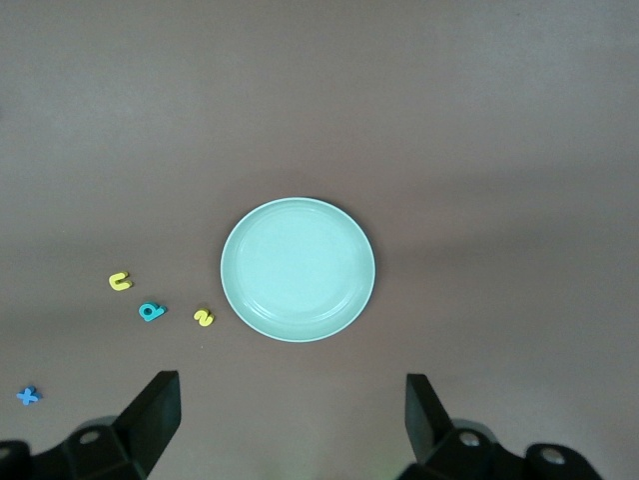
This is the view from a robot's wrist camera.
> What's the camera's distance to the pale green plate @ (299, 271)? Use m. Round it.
0.52 m
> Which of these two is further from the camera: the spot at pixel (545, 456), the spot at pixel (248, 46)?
the spot at pixel (248, 46)
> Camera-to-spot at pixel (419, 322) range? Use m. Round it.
0.55 m
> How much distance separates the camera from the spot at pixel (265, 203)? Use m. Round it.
0.47 m
